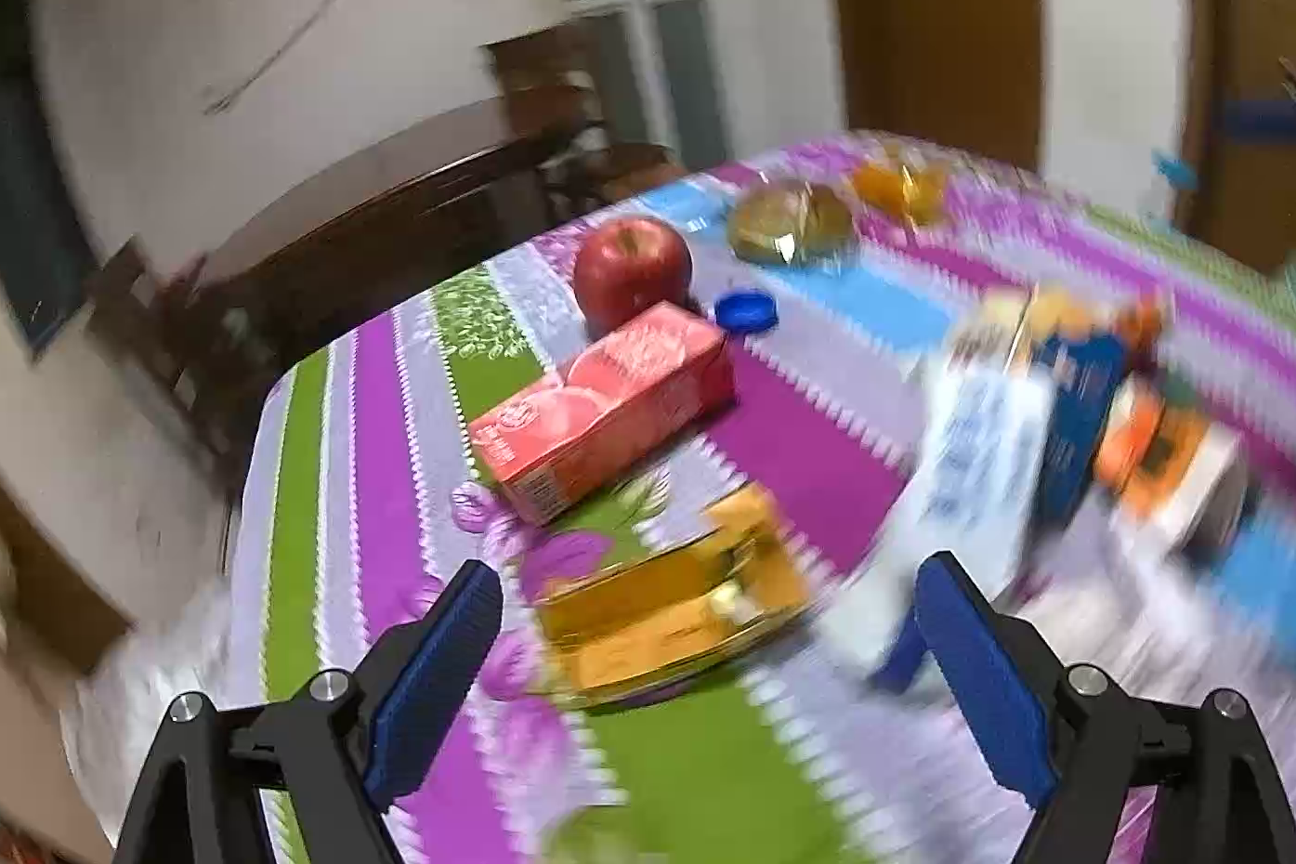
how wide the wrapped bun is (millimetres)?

98

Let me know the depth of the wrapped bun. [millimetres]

401

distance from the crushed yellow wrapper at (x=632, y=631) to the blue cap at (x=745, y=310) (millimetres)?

223

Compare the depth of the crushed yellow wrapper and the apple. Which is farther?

apple

